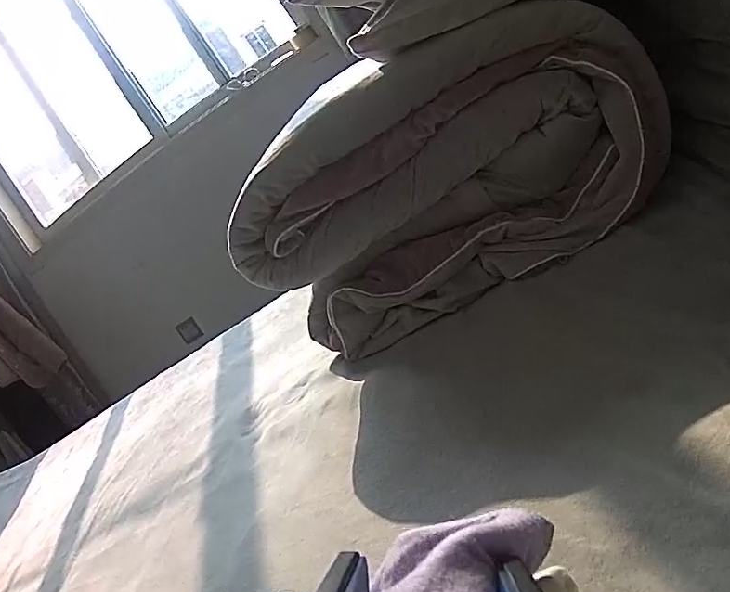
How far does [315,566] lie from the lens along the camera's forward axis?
495mm

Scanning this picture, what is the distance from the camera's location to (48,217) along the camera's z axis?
102.95 inches

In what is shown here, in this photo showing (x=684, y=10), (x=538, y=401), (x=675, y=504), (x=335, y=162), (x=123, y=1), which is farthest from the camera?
(x=123, y=1)

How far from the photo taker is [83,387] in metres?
2.595

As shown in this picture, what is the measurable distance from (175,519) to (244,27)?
206.0 centimetres

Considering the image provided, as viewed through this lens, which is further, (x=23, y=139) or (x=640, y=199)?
(x=23, y=139)

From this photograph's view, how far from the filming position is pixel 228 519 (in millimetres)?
657

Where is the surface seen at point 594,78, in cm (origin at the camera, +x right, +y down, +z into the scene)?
(23.2, -23.3, 67.0)

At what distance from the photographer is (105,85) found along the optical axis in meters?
2.460

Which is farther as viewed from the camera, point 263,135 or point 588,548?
point 263,135

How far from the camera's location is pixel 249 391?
97.4cm

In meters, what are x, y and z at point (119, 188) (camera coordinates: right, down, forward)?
(-0.908, -0.416, 2.439)

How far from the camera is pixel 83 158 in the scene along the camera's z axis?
2.541 meters

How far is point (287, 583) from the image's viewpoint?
0.500 metres

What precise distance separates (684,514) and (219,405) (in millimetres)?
784

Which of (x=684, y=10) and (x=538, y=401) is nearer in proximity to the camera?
(x=538, y=401)

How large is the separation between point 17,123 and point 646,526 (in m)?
2.813

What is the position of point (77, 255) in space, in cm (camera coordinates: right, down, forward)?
(-111.2, -18.4, 252.3)

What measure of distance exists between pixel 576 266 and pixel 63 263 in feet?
7.642

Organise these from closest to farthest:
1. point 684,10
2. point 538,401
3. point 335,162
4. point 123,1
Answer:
point 538,401 < point 684,10 < point 335,162 < point 123,1

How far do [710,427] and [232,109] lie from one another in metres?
2.202

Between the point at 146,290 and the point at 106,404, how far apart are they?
19.89 inches

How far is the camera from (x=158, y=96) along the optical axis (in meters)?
2.471
